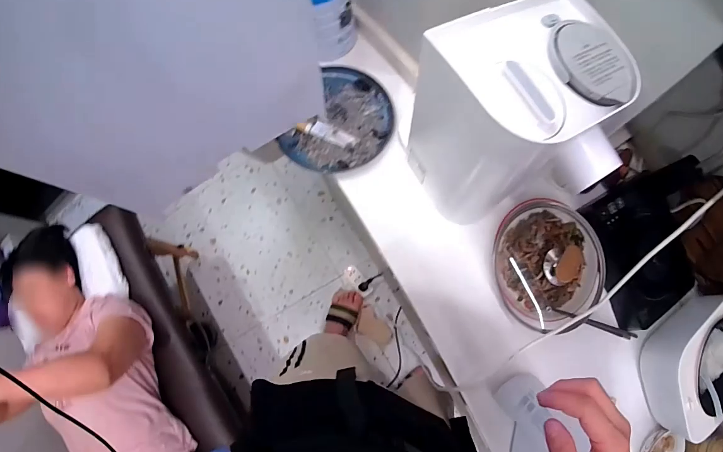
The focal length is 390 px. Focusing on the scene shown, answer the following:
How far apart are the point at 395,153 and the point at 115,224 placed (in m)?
0.78

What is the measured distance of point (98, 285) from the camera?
0.81 m

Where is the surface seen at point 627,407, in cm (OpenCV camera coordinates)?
(53.2, 32.1, 56.2)

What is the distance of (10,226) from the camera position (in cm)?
142.3

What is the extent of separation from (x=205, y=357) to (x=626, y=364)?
970 mm

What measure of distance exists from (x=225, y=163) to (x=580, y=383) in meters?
1.62

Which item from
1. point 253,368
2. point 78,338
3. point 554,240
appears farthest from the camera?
point 253,368

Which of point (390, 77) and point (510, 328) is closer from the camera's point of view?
point (510, 328)

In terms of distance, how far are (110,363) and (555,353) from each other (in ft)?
2.75

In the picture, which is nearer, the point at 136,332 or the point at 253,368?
the point at 136,332

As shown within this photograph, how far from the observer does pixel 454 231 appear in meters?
0.63

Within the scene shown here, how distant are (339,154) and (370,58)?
0.722ft

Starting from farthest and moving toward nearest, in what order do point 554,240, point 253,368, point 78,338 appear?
point 253,368 > point 78,338 > point 554,240

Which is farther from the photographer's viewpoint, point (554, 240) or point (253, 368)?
point (253, 368)

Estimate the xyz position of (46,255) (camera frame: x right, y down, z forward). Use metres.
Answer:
(-0.823, 0.048, 0.773)

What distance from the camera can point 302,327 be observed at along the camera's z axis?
1.40 meters

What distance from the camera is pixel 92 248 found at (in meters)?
0.84

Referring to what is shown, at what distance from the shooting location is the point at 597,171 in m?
0.33

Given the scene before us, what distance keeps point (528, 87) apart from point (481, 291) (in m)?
0.38

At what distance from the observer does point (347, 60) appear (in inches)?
27.13

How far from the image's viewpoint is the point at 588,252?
23.27 inches

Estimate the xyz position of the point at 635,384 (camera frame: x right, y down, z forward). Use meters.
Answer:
(0.546, 0.277, 0.568)

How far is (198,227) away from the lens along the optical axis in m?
1.53
